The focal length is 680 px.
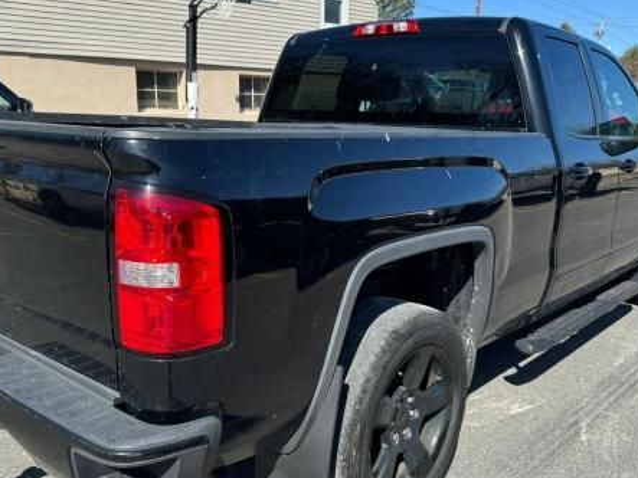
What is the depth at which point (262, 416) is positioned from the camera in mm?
2044

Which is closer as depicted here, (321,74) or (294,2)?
(321,74)

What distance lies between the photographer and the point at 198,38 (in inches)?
627

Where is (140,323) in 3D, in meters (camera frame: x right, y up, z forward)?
(-0.47, -0.22, 1.79)

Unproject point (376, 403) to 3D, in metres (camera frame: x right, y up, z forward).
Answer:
(0.20, -0.58, 2.39)

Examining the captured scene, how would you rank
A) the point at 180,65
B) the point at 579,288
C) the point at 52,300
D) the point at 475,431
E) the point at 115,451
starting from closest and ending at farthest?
the point at 115,451
the point at 52,300
the point at 475,431
the point at 579,288
the point at 180,65

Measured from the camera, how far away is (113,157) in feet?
5.79

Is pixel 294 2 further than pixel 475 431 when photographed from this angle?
Yes

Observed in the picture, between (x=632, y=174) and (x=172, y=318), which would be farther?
(x=632, y=174)

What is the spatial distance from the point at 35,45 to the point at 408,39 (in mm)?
11466

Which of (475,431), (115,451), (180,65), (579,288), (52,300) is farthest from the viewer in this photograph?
(180,65)

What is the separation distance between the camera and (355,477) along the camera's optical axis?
234cm

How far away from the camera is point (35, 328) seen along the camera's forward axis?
7.06ft

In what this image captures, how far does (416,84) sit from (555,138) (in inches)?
32.2

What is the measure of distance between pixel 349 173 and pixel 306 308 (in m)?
0.46

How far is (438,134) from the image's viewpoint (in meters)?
2.71

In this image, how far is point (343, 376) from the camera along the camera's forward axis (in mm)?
2336

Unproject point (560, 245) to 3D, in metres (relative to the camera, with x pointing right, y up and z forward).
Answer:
(1.25, -0.04, 3.62)

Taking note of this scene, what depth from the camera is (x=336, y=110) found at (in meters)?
4.24

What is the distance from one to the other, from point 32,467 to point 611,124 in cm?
372

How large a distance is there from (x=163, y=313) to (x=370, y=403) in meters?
0.91

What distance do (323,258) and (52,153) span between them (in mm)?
842

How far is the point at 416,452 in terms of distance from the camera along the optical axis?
8.93ft
